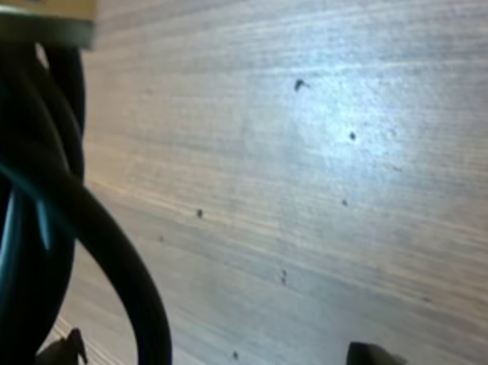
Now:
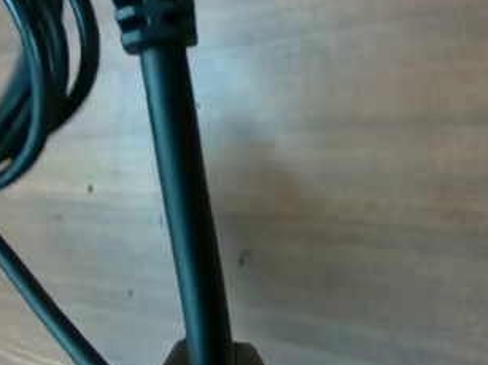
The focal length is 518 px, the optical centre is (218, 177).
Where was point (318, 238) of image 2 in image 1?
out of view
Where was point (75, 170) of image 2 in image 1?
[185, 186]
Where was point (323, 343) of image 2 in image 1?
out of view
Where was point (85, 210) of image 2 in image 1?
[191, 237]
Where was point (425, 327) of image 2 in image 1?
out of view
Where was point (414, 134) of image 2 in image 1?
out of view
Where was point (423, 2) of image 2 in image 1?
out of view
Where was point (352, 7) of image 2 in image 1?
out of view
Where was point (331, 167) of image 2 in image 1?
out of view
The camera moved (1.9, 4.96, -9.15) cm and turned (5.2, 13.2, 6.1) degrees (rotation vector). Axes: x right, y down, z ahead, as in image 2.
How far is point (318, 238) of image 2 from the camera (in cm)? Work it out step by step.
In image 1: out of view, so can't triangulate
Estimated depth ≈ 30.7 cm
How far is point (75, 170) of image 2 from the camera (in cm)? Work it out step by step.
In image 1: (185, 186)
Lens distortion: small
Without the rotation = (185, 186) rotated by (-5.2, -13.2, -6.1) degrees = (65, 245)
Disparity in y = 245 - 170 = 75 px
Pixels from centre = 245 - 177 = 68 px
Depth = (focal length * move down - pixels from centre * move ahead) / disparity = (518 * 4.96 - 68 * (-9.15)) / 75 = (2569.28 - (-622.2)) / 75 = 3191.48 / 75 = 42.6 cm
